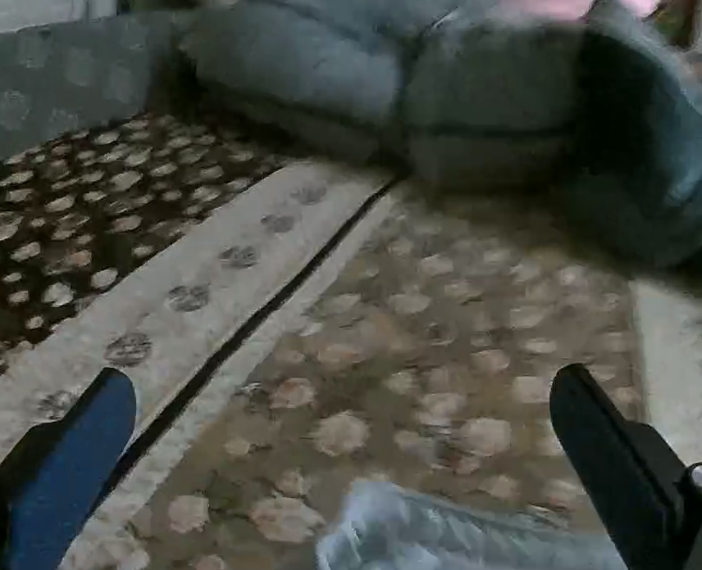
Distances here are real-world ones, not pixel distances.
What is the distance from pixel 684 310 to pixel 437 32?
67.2cm

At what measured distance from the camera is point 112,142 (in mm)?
842

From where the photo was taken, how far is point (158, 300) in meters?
0.520

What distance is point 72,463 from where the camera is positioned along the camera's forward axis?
82mm

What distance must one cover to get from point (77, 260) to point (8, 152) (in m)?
0.408

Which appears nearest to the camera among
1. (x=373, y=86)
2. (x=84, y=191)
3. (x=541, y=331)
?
(x=541, y=331)

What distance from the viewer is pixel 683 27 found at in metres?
1.311

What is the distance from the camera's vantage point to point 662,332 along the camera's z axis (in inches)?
22.68

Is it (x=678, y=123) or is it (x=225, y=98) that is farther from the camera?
(x=225, y=98)

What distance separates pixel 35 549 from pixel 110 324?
0.455 metres

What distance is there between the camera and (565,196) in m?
0.777

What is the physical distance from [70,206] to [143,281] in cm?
23.3

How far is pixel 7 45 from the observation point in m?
0.688

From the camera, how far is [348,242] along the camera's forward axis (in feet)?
2.221

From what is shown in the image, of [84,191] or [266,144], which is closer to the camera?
[84,191]

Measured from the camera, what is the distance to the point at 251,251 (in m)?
0.624

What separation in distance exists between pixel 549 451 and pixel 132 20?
112.3 centimetres

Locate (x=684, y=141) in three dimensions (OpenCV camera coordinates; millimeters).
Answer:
(495, -199, 609)

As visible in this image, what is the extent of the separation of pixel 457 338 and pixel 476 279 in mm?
131

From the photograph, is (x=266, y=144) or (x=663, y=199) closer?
(x=663, y=199)

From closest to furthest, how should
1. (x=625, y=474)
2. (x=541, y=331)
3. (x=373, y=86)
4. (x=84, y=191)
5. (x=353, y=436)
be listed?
(x=625, y=474), (x=353, y=436), (x=541, y=331), (x=84, y=191), (x=373, y=86)

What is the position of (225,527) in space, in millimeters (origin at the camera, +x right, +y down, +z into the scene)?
(-86, 171, 319)

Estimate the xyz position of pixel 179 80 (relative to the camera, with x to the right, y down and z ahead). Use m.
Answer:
(-0.412, -0.485, 1.095)
